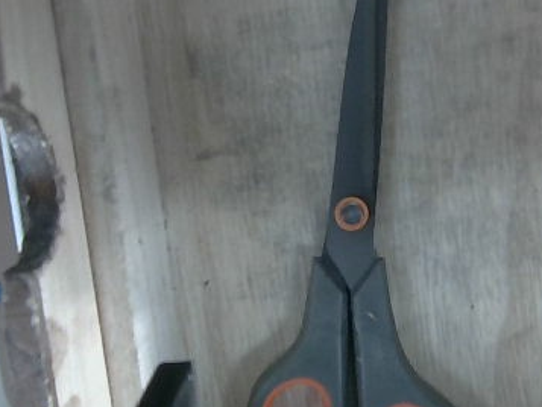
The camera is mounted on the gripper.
Does the spot at pixel (395,141) fall at a range of less than 51 cm from the camera? Answer: Yes
Find the scissors. Give the pixel, then the depth in centimeters. Answer: (354,343), 22.1 cm
Depth of the spot at pixel (419,190) from the viewer? Answer: 22.0 cm
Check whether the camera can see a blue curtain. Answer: No
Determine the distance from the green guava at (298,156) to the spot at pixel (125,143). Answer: Not visible
